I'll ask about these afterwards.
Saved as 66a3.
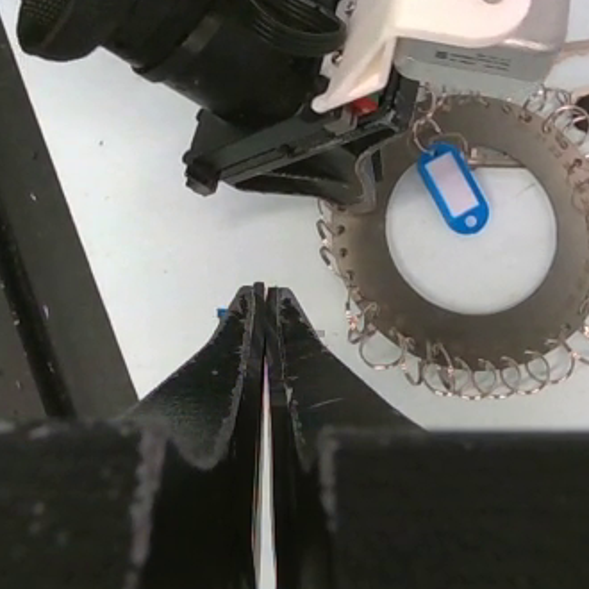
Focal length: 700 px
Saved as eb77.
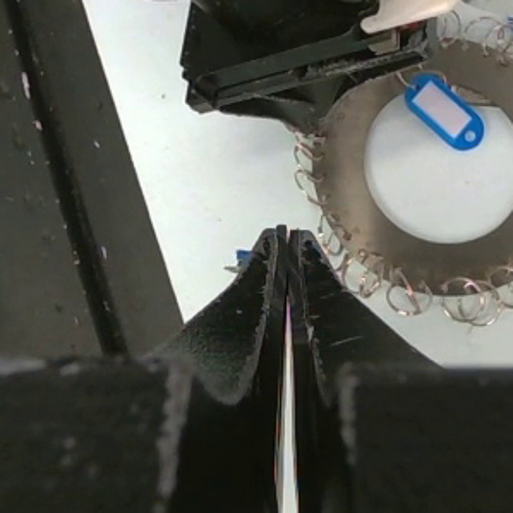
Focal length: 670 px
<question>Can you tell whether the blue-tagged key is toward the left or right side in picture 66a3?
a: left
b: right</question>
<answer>b</answer>
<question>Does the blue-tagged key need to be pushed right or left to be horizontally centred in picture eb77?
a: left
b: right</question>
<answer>a</answer>
